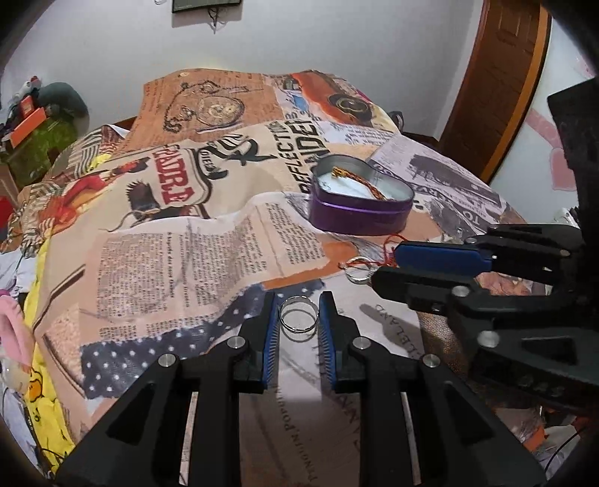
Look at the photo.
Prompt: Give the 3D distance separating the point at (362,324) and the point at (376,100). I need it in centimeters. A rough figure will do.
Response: I get 188 centimeters.

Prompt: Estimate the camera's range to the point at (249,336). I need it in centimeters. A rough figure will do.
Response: Somewhere near 9 centimeters.

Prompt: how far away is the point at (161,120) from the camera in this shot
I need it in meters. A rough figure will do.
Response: I'd estimate 0.44 meters.

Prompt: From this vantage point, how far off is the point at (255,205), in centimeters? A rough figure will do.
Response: Roughly 20 centimeters.

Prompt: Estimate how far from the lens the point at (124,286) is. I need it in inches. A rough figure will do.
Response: Estimated at 5 inches.

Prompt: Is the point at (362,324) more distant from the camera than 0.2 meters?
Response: Nope.

